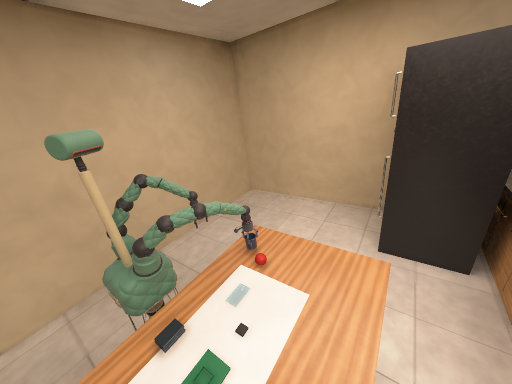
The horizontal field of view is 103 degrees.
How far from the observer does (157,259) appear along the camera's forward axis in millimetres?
1216

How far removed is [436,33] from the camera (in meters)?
2.32

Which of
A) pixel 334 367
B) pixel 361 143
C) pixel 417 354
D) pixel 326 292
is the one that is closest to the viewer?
pixel 334 367

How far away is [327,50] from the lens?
9.759 ft

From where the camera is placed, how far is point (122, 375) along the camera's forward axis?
900 millimetres

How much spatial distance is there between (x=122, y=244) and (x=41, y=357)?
1.88 meters

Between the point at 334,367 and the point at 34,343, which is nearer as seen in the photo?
the point at 334,367

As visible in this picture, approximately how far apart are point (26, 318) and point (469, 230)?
178.11 inches

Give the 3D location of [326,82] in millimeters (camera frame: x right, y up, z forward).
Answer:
(1093, 1697, 3147)

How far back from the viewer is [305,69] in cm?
324.2

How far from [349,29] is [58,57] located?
341.4 cm

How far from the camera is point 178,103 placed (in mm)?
3122

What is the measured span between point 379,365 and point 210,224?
2.90m

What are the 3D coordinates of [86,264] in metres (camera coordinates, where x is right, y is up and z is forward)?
(-2.040, -0.872, 2.443)

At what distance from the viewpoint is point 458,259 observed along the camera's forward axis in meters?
2.12

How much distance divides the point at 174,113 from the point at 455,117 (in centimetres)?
328.2

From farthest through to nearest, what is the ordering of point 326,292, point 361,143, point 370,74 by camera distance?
point 361,143 → point 370,74 → point 326,292

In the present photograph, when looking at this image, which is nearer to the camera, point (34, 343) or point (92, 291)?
point (34, 343)

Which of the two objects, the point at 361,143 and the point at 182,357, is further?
the point at 361,143

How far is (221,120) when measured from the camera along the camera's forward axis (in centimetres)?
388.3

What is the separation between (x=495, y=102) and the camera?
61.38 inches

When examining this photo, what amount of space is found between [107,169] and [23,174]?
0.69 metres

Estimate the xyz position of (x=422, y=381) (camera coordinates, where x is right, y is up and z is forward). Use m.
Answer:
(1.166, -1.327, 1.422)
